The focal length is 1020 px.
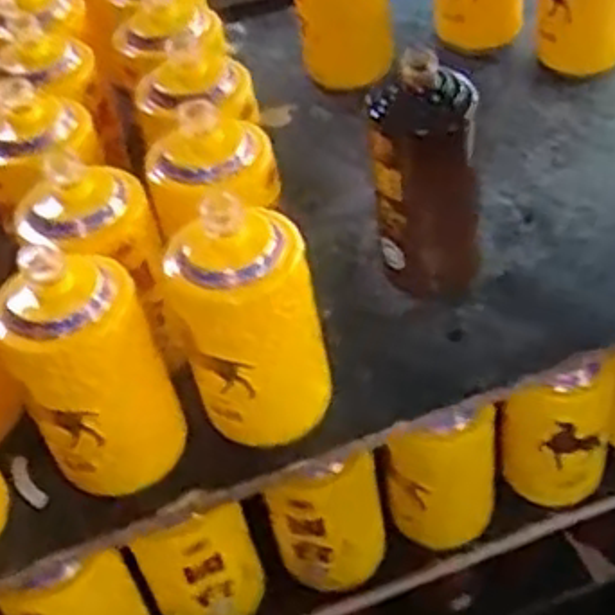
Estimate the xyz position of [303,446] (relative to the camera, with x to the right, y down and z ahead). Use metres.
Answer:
(-0.003, 0.098, 0.719)

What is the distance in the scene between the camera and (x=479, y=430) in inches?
31.07

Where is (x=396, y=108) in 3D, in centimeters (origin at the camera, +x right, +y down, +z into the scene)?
(6.3, -14.1, 71.5)

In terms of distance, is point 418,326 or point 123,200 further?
point 418,326

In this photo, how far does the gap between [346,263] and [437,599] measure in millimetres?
383

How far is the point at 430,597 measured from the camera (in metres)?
1.014

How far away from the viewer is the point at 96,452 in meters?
0.664

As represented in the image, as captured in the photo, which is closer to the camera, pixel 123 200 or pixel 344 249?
pixel 123 200

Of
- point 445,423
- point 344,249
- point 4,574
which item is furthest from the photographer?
point 344,249

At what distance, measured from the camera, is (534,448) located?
836 mm

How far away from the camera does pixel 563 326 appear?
2.554 ft

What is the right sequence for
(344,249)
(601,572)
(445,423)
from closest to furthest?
(445,423) → (344,249) → (601,572)

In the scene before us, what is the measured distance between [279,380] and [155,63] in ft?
0.986

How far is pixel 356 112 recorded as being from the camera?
3.214 feet

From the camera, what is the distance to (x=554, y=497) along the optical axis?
88.3 centimetres

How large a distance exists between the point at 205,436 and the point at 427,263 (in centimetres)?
22.7

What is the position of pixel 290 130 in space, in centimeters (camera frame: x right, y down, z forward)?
(-1.7, -18.3, 104.9)

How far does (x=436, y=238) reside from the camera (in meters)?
0.825

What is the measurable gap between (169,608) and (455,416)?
0.917 ft

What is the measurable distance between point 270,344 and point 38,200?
0.191 meters

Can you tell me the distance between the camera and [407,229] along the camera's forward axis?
804 millimetres

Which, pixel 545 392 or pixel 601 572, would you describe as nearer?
pixel 545 392

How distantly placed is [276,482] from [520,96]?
525 mm
